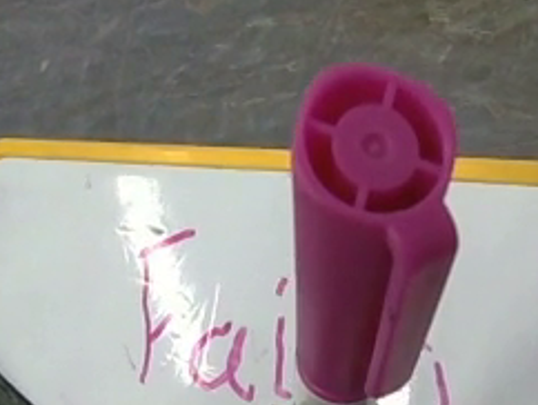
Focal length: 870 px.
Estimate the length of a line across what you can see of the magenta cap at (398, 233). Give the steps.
Real span ≈ 1.3 cm
Edges: (295, 235), (457, 232)
Apparent span = √((457 - 295)² + (235 - 232)²) = 162 px
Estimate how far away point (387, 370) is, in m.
0.088
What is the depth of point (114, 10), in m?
0.594
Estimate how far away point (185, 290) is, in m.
0.254
